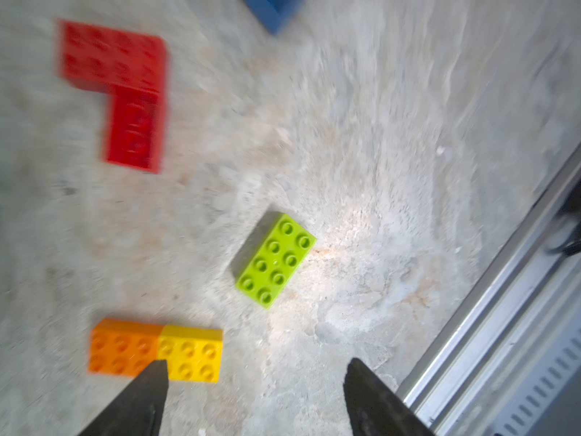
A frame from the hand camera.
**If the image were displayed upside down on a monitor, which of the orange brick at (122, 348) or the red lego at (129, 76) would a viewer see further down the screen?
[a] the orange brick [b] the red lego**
b

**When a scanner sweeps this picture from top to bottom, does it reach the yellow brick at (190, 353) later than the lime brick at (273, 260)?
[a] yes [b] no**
a

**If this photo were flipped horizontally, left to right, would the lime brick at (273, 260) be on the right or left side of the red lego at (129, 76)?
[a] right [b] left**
b

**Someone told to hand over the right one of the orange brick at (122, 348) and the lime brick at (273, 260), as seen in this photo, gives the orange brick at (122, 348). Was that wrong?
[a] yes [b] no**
a

